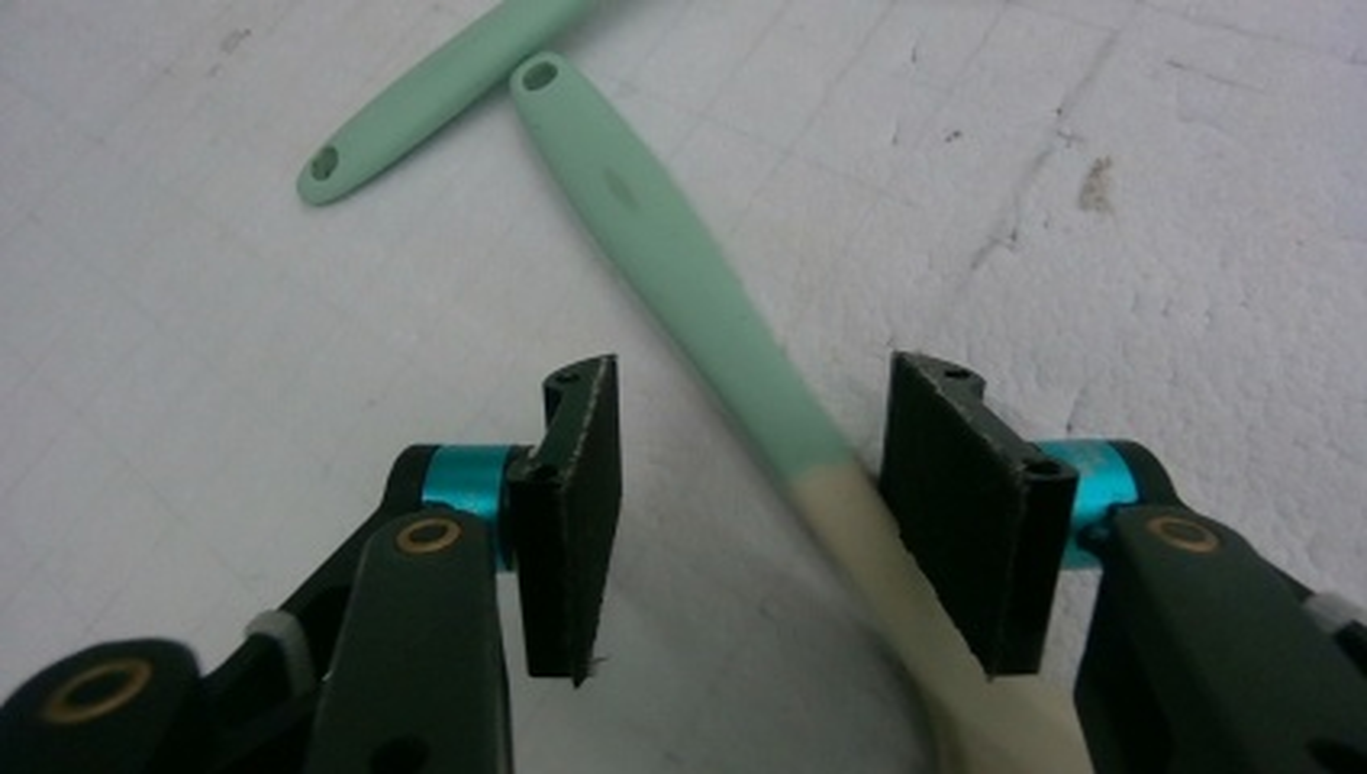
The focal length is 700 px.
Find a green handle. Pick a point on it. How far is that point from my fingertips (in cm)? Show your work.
Where the fingertips would meet: at (738, 426), depth ~ 11.2 cm
Green handle: at (469, 66), depth ~ 13.9 cm
Ahead = object depth - fingertip depth = 13.9 - 11.2 = 2.7 cm
Right of the fingertips ~ -5.1 cm
Down from the fingertips ~ -7.0 cm
Distance = sqrt(ahead**2 + right**2 + down**2) = sqrt(2.7**2 + (-5.1)**2 + (-7.0)**2) = 9.1 cm
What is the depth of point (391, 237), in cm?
14.0
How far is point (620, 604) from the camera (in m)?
0.105
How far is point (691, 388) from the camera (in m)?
0.114
